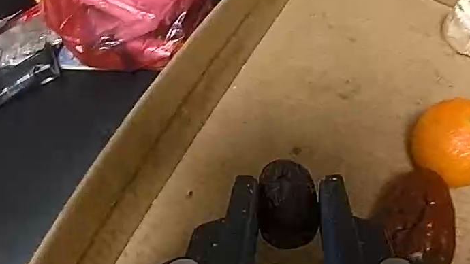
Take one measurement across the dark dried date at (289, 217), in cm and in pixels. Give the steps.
Real size ≈ 2.7 cm
Opposite edges: (289, 159), (289, 250)
Size in pixels = 250 − 159 = 91 px
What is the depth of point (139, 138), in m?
0.13
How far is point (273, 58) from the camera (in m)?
0.19
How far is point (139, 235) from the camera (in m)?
0.14
